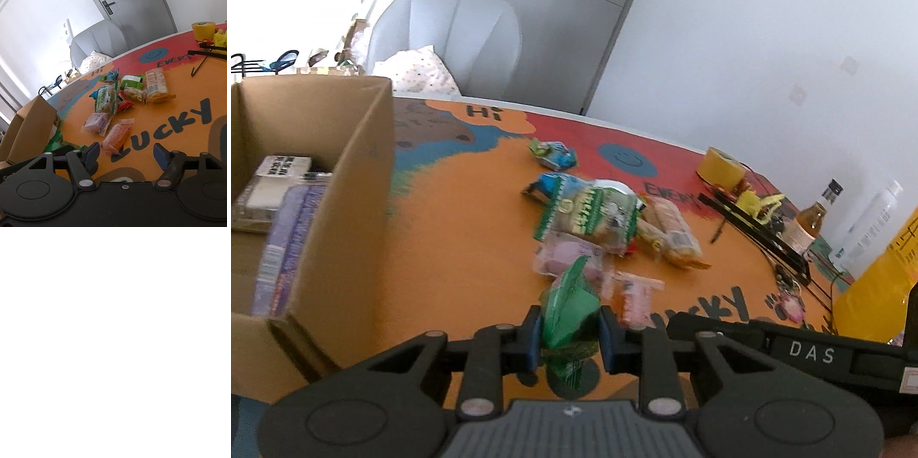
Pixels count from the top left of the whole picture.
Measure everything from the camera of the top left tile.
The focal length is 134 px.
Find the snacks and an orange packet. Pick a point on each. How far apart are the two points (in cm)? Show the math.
Snacks: pixel (130, 90), depth ≈ 25.6 cm
Orange packet: pixel (117, 138), depth ≈ 20.2 cm
Offset in the image plane ≈ 8.6 cm
Depth offset = 25.6 - 20.2 = 5.4 cm
Total distance = √(offset in the image plane² + depth offset²) = √(8.6² + 5.4²) = 10.2 cm
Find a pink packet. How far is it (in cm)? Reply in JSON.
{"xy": [97, 123], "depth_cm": 23.1}
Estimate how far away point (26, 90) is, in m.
2.24
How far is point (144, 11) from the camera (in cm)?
142.5
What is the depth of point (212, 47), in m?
0.25
